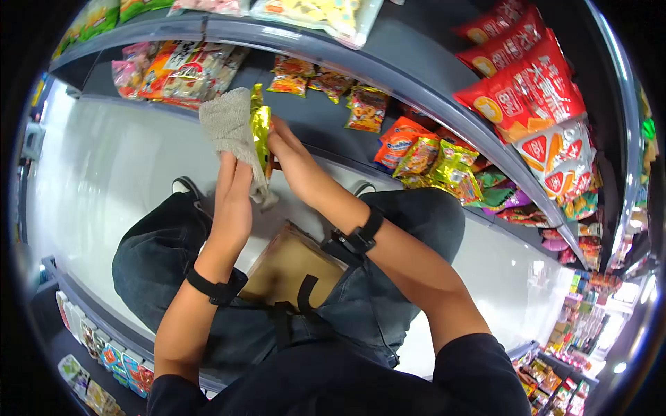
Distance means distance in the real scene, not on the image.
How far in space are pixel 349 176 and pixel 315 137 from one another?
9.41 inches

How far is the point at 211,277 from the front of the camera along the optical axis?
223 millimetres

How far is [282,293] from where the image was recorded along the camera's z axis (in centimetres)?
49.3

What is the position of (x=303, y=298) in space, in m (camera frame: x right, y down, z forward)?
(-0.089, 0.227, 0.496)

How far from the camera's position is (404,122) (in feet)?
1.754

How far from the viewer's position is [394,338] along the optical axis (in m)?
0.390

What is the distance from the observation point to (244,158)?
20.4cm

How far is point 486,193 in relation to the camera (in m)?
0.659

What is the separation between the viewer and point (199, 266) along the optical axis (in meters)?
0.220

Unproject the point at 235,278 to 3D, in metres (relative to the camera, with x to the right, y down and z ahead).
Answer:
(-0.161, 0.110, 0.292)

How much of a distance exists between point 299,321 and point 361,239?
0.276 metres

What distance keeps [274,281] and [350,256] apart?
0.267 meters

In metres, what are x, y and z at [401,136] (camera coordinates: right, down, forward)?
(0.171, -0.197, 0.541)

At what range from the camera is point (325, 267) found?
523 millimetres

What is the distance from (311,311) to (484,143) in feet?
1.739

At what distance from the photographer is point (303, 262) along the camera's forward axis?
501 mm
